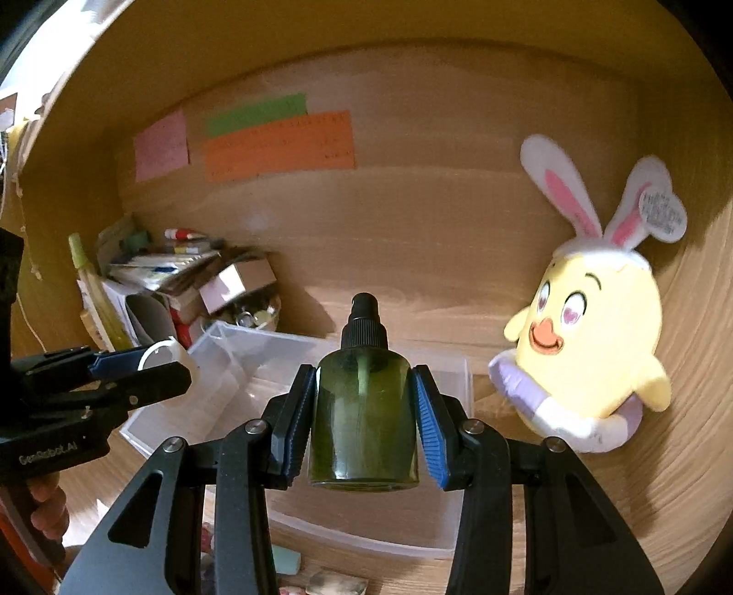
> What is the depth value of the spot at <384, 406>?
~9.3 cm
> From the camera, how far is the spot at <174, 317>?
~30.9 cm
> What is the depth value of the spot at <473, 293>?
~31.0 cm
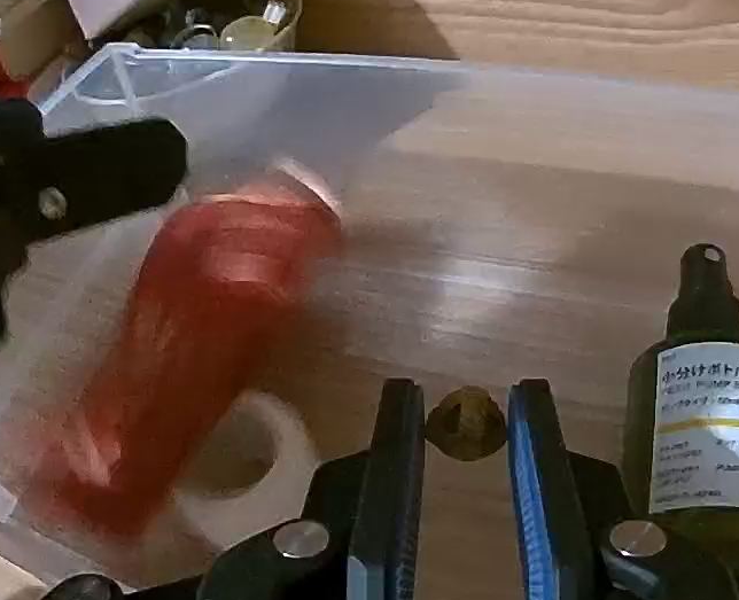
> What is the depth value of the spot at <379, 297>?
~23.9 cm
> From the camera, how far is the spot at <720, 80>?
~26.5 cm
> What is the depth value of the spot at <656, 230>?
~20.6 cm
